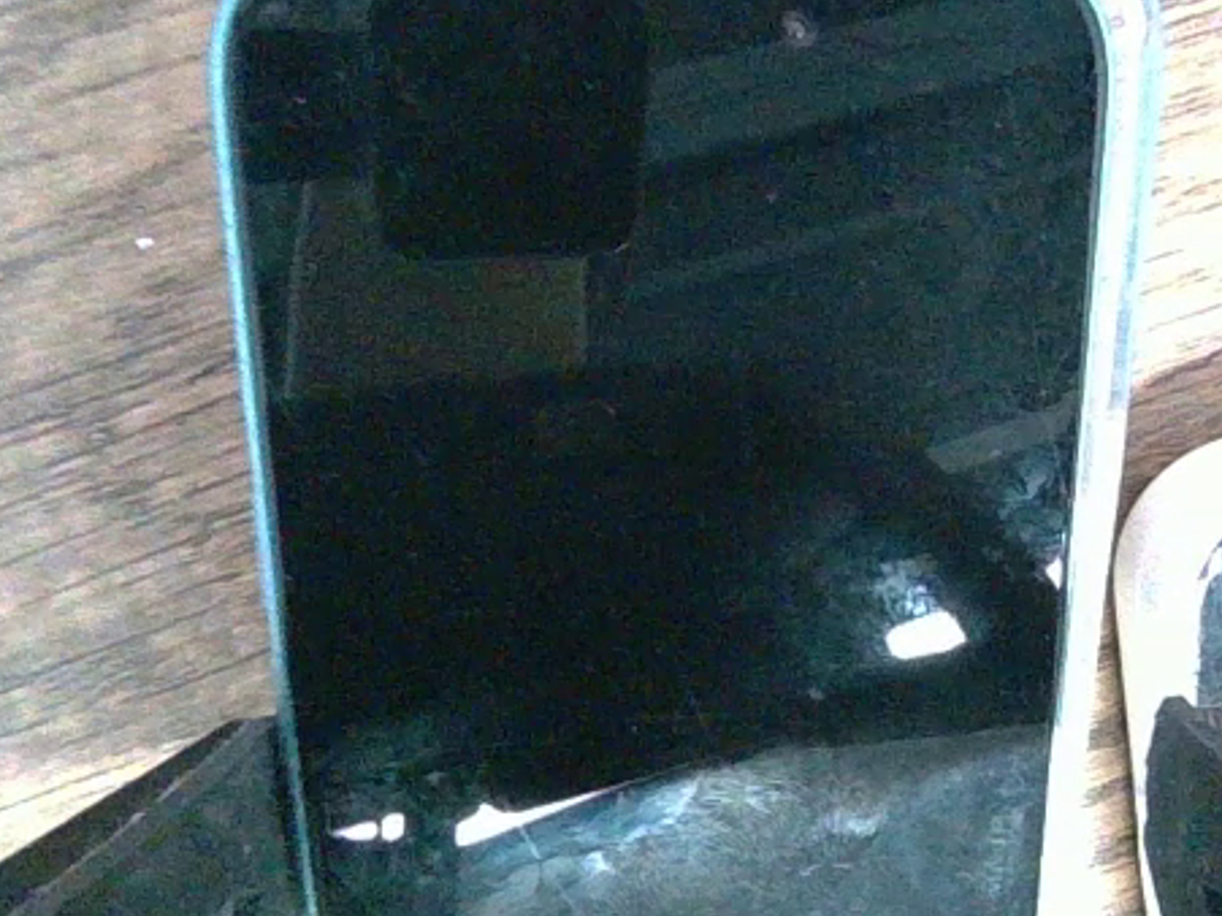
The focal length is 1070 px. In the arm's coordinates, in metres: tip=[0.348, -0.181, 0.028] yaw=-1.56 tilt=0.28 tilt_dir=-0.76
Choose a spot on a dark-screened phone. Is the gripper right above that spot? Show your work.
Dark-screened phone: at (657, 434)
Where the gripper would land: (726, 773)
Offset right in the picture ≈ -0.006 m
Offset up in the picture ≈ 0.032 m
Picture right, in the arm's axes = (cos(yaw), sin(yaw)) = (cos(-1.56), sin(-1.56)) = (0.011, -1.000)
Picture up, in the arm's axes = (-sin(yaw), cos(yaw)) = (1.000, 0.011)
Move = offset right · picture right + offset up · picture up = -0.006 · (0.011, -1.000) + 0.032 · (1.000, 0.011) = (0.032, 0.006) m
Target = tip + move = (0.348, -0.181) + (0.032, 0.006) = (0.380, -0.175) m
Distance to move = √(0.032² + 0.006²) = 0.033 m
Lined up (within 0.02 m)? 0.033 ≥ 0.02, so no
